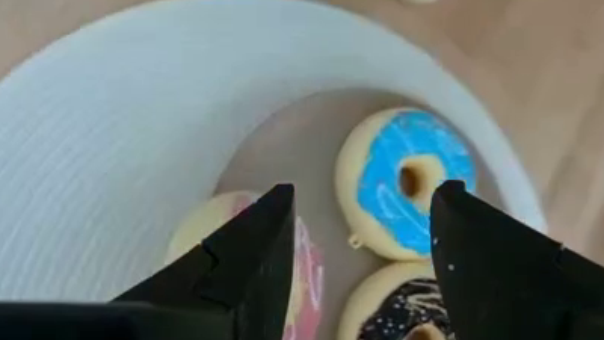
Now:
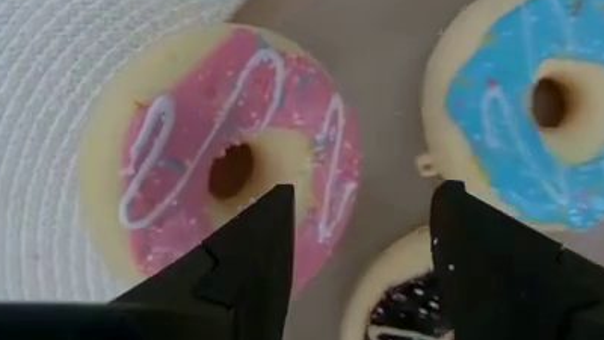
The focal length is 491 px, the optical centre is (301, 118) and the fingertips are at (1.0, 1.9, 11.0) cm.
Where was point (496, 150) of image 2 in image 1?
[392, 219]
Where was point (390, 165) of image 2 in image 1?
[336, 249]
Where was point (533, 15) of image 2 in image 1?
[386, 138]
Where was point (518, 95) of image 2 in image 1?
[394, 184]
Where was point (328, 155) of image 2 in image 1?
[304, 255]
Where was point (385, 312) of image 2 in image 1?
out of view
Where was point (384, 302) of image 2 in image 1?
[362, 335]
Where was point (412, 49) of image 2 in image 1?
[321, 179]
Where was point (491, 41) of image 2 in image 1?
[370, 158]
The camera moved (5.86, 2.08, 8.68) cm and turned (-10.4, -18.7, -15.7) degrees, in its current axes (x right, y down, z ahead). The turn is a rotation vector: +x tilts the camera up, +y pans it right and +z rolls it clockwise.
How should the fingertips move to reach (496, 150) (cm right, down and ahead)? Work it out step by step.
In image 1: (392, 219)
Lens distortion: small
Without the rotation = (392, 219) rotated by (10.4, 18.7, 15.7) degrees = (546, 181)
Parallax in x = 546 - 496 = 50 px
Pixels from centre = 546 - 301 = 245 px
Depth = (focal length × move right - pixels from centre × move ahead) / parallax = (491 × 5.86 - 245 × 8.68) / 50 = (2877.26 - 2126.6) / 50 = 750.66 / 50 = 15.0 cm
Right of the camera = (x - centre x) × depth / focal length = (496 - 301) × 15.0 / 491 = 6.0 cm
Down from the camera = (y - centre y) × depth / focal length = (150 - 118) × 15.0 / 491 = 1.0 cm
From the fingertips = (right, down, depth) - fingertips = (6.0, 1.0, 15.0) - (1.0, 1.9, 11.0) = (5.0, -0.9, 4.0) cm
Would the fingertips close on that exact spot? no
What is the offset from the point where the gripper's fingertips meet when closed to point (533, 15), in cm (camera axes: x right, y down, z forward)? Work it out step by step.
In image 1: (386, 138)
Lens distortion: small
Without the rotation = (386, 138) rotated by (10.4, 18.7, 15.7) degrees = (570, 95)
Parallax in y = 95 - 15 = 80 px
Pixels from centre = 95 - 118 = -23 px
Depth = (focal length × move down - pixels from centre × move ahead) / parallax = (491 × 2.08 - (-23) × 8.68) / 80 = (1021.28 - (-199.64)) / 80 = 1220.92 / 80 = 15.3 cm
Right of the camera = (x - centre x) × depth / focal length = (533 - 301) × 15.3 / 491 = 7.2 cm
Down from the camera = (y - centre y) × depth / focal length = (15 - 118) × 15.3 / 491 = -3.2 cm
From the fingertips = (right, down, depth) - fingertips = (7.2, -3.2, 15.3) - (1.0, 1.9, 11.0) = (6.2, -5.1, 4.3) cm
Would the fingertips close on that exact spot? no
